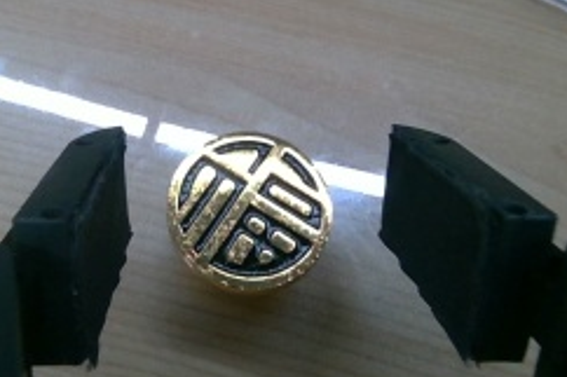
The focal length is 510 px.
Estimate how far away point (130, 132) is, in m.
0.141
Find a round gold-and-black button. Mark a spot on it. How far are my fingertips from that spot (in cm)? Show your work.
Where the fingertips would meet: pixel (252, 155), depth ≈ 11.2 cm
Round gold-and-black button: pixel (249, 209), depth ≈ 10.3 cm
Forward = object depth − fingertip depth = 10.3 − 11.2 = -0.9 cm
Right of the fingertips ≈ -0.1 cm
Down from the fingertips ≈ 1.0 cm
Distance = √(forward² + right² + down²) = √((-0.9)² + (-0.1)² + 1.0²) = 1.3 cm
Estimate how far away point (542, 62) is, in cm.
15.4
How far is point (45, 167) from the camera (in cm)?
13.6
